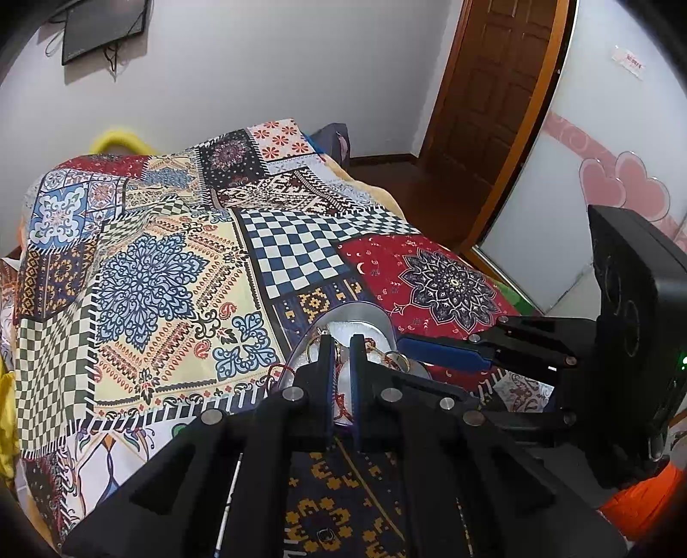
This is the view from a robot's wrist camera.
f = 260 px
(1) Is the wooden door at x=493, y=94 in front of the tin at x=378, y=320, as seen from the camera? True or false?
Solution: False
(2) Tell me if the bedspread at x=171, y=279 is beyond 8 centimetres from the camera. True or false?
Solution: True
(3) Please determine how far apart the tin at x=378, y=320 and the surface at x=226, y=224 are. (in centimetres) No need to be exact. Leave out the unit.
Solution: 20
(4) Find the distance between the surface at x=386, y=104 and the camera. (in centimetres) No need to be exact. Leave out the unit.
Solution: 151
